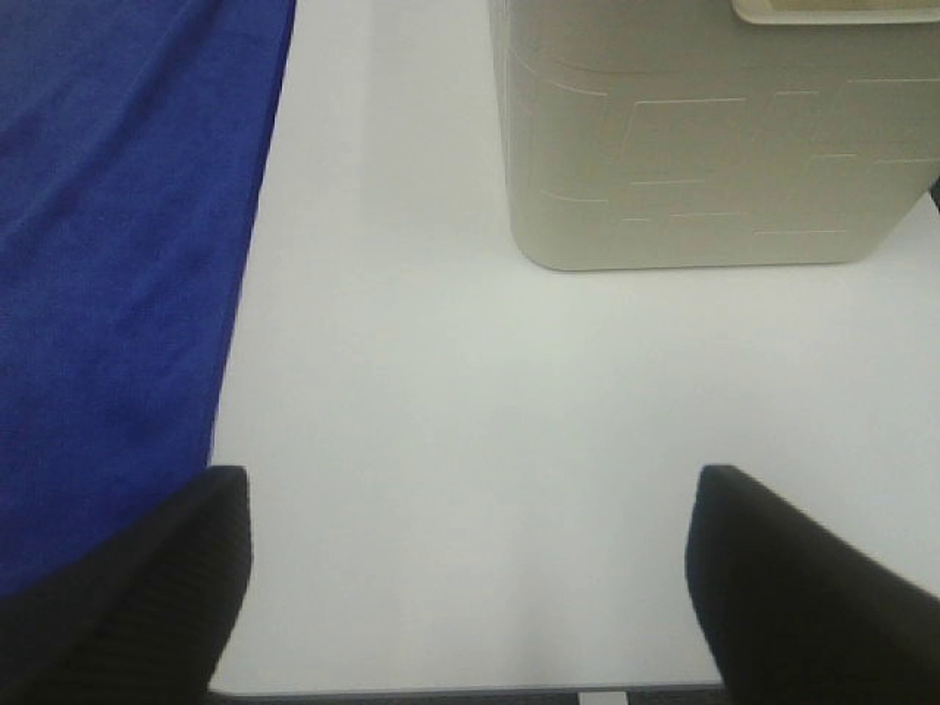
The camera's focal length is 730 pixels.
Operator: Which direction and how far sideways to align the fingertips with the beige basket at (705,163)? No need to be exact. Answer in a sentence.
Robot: The sideways correction needed to align the end effector with the beige basket at (705,163) is 11 centimetres to the right.
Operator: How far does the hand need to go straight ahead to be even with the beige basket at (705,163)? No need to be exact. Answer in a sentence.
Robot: The forward offset of the beige basket at (705,163) from the gripper's fingertips along the gripper's pointing direction is 24 centimetres.
